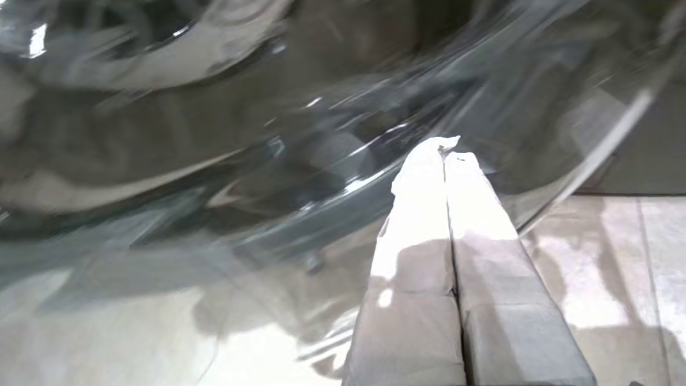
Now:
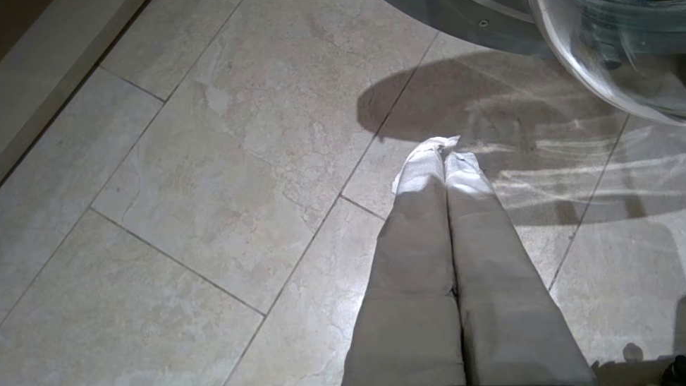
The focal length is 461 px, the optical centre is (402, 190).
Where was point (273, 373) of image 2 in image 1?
out of view
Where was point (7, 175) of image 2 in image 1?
out of view
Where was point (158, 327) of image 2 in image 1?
out of view
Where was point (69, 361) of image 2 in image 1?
out of view
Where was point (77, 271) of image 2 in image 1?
out of view
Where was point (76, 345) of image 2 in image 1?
out of view
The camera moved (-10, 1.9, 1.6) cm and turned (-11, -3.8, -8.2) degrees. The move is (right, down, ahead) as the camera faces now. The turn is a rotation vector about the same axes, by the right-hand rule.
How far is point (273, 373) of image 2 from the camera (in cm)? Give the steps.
Same point in image 1: out of view, so can't triangulate
Estimated depth ≈ 63.7 cm
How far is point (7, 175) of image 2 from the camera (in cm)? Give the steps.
Same point in image 1: out of view, so can't triangulate
Estimated depth ≈ 74.2 cm
